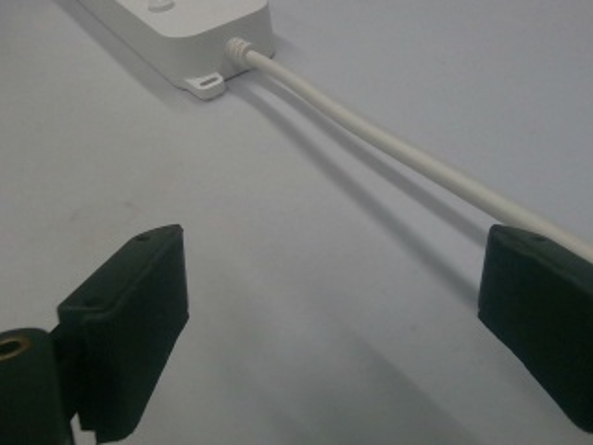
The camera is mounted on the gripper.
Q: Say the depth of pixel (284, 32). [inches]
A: The distance between the camera and pixel (284, 32) comes out to 10.5 inches.
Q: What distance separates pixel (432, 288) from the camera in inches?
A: The depth of pixel (432, 288) is 5.7 inches.
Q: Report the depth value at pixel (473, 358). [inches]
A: Along the camera's viewing axis, pixel (473, 358) is 5.0 inches out.
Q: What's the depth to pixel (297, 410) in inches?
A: The distance between the lens and pixel (297, 410) is 4.7 inches.
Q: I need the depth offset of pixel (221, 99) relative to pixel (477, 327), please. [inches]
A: Depth-wise, pixel (221, 99) exceeds pixel (477, 327) by 3.4 inches.
